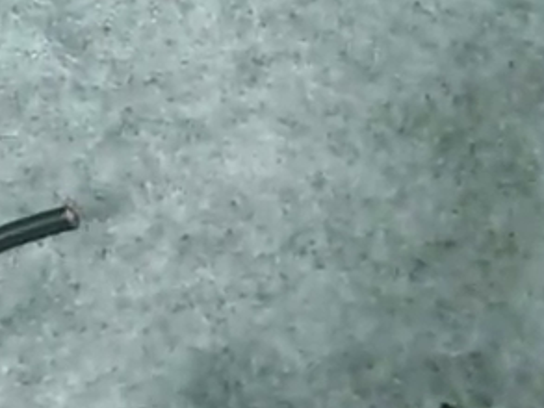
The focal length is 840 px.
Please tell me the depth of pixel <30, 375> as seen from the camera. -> I'd say 13.6 cm.
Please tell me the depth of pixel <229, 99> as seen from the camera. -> I'd say 15.1 cm.
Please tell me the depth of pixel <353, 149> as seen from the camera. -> I'd say 15.1 cm.
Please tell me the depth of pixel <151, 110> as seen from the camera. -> I'd say 15.0 cm.
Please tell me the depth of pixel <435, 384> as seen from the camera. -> I'd say 14.1 cm.
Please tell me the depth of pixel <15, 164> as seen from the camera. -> I'd say 14.5 cm.
